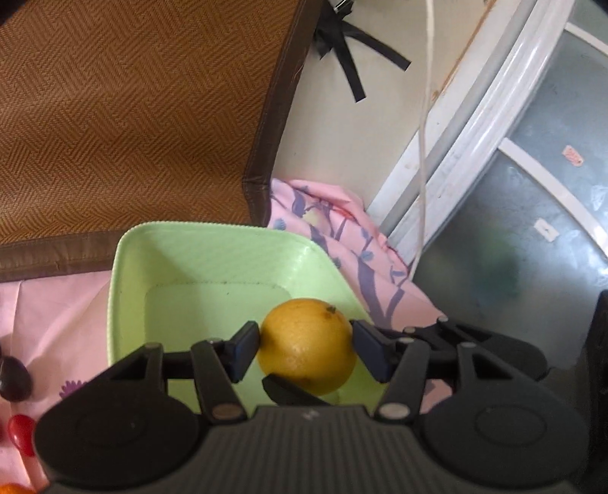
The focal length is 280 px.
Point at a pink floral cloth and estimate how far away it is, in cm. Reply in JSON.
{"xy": [70, 321], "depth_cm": 14.6}
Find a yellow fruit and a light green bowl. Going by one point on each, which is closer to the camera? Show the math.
Yellow fruit: at (304, 336), depth ≈ 14.5 cm
Light green bowl: at (186, 284), depth ≈ 22.4 cm
Depths: 14.5 < 22.4
Answer: yellow fruit
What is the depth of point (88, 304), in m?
0.164
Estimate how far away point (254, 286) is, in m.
0.254
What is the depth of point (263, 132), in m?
0.278
